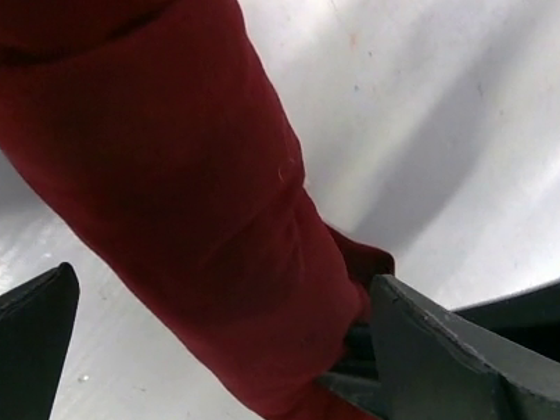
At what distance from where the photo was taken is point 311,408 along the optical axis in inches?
8.54

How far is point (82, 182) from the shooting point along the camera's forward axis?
138 millimetres

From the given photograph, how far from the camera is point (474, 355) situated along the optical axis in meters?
0.092

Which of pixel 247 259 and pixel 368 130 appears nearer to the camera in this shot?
pixel 247 259

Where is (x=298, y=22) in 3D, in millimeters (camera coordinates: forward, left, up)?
(194, -6, 66)

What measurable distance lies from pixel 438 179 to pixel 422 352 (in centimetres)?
16.7

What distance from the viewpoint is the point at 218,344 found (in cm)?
18.0

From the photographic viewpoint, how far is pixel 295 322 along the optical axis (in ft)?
0.619

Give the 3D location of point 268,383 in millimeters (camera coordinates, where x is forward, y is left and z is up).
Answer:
(199, 5, -64)

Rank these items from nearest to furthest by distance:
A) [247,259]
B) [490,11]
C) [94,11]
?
1. [94,11]
2. [247,259]
3. [490,11]

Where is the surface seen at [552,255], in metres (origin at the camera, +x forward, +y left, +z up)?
(0.346, -0.168, -0.028)

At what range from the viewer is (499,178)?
0.288 meters

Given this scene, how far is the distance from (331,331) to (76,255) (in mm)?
95

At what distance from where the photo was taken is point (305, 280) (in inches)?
7.33

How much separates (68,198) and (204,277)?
0.046m

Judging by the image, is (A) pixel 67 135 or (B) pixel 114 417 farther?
(B) pixel 114 417

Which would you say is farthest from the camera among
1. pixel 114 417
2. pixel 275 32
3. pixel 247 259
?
pixel 114 417

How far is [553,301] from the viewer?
0.551 feet

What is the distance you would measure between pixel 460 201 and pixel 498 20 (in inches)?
3.40

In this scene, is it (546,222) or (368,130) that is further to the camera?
(546,222)

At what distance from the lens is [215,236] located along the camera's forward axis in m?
0.158

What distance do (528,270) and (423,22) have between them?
18.6 cm

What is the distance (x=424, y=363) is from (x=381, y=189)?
0.146 m
